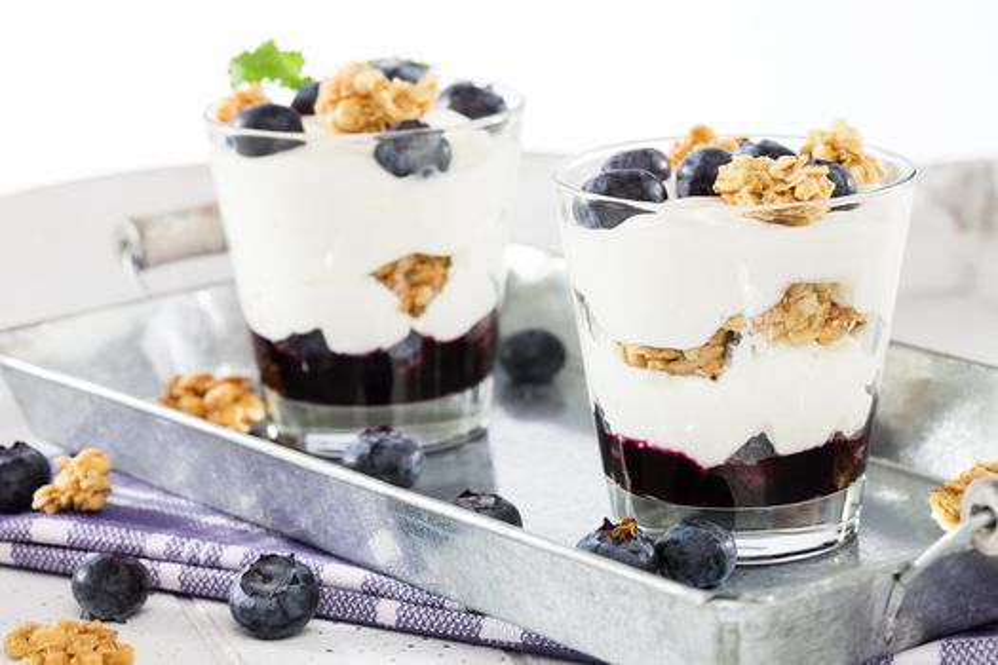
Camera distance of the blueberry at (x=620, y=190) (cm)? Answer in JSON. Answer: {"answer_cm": 56.1}
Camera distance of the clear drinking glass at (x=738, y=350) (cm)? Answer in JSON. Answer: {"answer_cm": 56.1}
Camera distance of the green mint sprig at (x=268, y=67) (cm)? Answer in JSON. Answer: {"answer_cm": 66.8}
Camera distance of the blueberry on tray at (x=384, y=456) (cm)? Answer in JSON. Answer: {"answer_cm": 63.4}
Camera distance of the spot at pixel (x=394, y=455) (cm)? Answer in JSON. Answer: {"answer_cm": 63.5}
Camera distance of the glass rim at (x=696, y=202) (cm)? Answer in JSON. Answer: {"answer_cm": 55.6}
